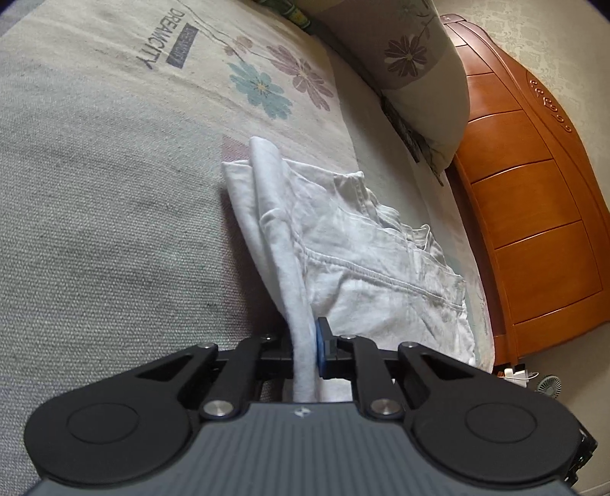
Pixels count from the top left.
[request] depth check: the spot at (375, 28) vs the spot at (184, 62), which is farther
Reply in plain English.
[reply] From the camera's viewpoint, the farther of the spot at (375, 28) and the spot at (184, 62) is the spot at (375, 28).
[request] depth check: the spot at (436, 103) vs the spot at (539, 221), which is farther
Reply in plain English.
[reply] From the camera's viewpoint, the farther of the spot at (436, 103) and the spot at (539, 221) is the spot at (539, 221).
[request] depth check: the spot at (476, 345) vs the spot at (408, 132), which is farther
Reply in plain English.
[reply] From the camera's viewpoint, the farther of the spot at (476, 345) and the spot at (408, 132) is the spot at (408, 132).
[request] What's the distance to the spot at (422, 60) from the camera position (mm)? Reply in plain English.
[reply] Along the camera's viewing axis, the spot at (422, 60) is 459 mm out.
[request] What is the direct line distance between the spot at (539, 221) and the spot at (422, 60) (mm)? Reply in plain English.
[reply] In the real scene, the spot at (539, 221) and the spot at (422, 60) are separated by 677 mm, point to point.
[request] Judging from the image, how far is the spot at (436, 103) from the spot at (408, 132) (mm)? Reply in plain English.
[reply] The real-world distance between the spot at (436, 103) and the spot at (408, 132) is approximately 107 mm.
